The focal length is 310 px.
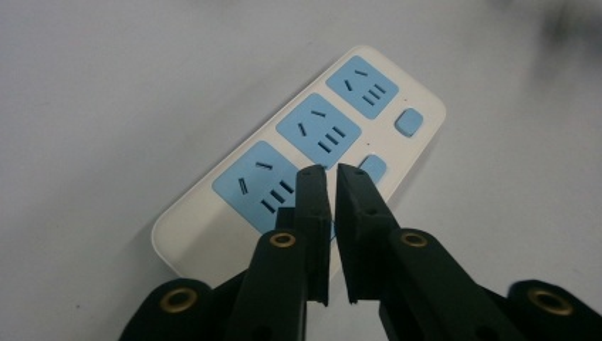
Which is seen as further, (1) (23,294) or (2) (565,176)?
(2) (565,176)

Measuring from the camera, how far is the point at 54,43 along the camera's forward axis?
17.8 centimetres

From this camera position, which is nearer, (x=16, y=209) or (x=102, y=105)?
(x=16, y=209)

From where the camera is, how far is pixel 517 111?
24.0cm

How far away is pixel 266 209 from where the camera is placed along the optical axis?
13.6 centimetres

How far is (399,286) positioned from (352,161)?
0.315 feet

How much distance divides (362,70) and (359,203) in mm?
122

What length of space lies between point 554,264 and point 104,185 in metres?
0.265

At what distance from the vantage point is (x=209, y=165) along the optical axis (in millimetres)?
170

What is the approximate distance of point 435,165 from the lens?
20.2 cm

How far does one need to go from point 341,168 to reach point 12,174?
0.158m

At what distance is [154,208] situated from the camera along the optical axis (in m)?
0.155

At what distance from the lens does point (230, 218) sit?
13.2 cm

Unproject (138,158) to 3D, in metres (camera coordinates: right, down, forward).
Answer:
(-0.086, -0.007, 0.163)

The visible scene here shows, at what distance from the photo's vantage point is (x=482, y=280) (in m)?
0.176

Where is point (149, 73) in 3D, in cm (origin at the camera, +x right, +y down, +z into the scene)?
(-9.1, -5.9, 18.4)

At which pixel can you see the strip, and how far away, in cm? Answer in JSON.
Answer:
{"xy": [369, 107], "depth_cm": 17.1}

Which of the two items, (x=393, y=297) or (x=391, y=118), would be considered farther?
(x=391, y=118)
